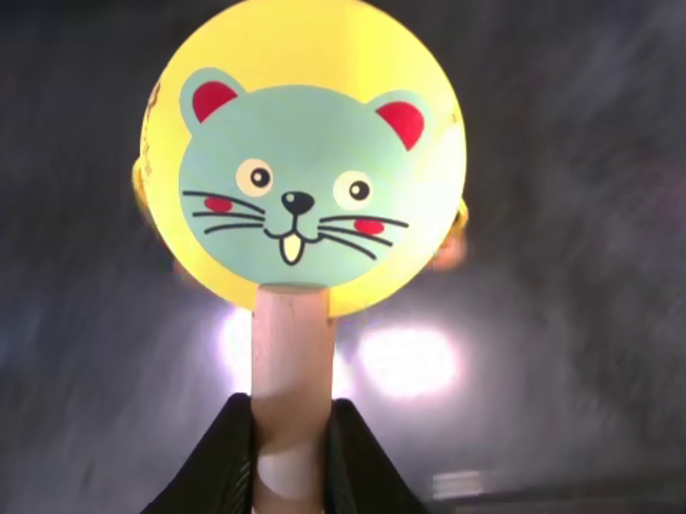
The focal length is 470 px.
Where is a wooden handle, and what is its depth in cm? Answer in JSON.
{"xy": [293, 330], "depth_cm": 7.9}
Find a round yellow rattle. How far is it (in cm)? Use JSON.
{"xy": [300, 166], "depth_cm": 7.3}
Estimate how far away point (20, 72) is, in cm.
29.6
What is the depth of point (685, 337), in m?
0.301
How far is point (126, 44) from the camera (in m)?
0.293
